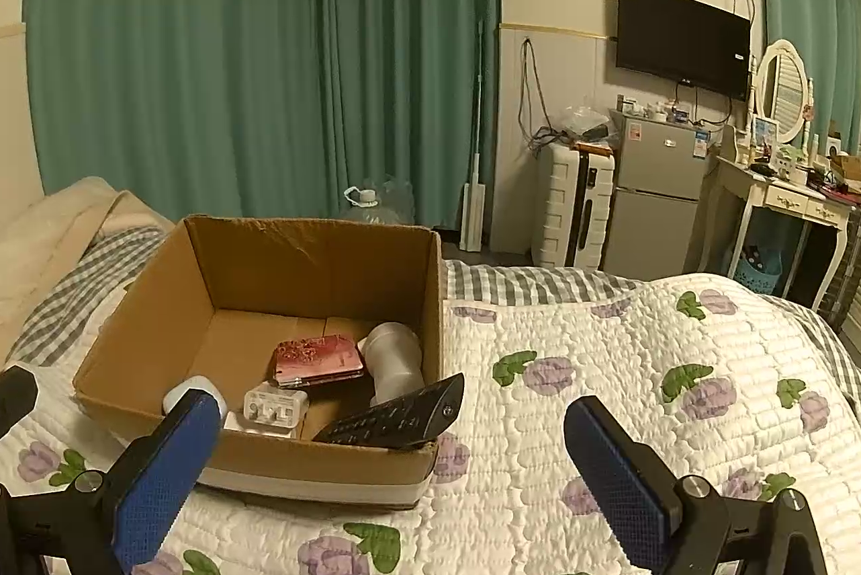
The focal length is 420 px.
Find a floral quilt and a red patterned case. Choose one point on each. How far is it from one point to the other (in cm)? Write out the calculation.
Floral quilt: pixel (518, 434), depth ≈ 28.4 cm
Red patterned case: pixel (319, 358), depth ≈ 31.0 cm
Offset across the image ≈ 16.0 cm
Depth offset = 31.0 - 28.4 = 2.6 cm
Straight-line distance = sqrt(offset across the image^2 + depth offset^2) = sqrt(16.0^2 + 2.6^2) = 16.2 cm
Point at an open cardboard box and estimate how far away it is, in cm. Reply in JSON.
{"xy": [260, 253], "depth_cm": 33.9}
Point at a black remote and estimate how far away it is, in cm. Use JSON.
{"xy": [395, 415], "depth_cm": 20.0}
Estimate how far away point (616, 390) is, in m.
0.298
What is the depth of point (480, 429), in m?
0.293
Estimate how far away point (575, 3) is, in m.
1.486
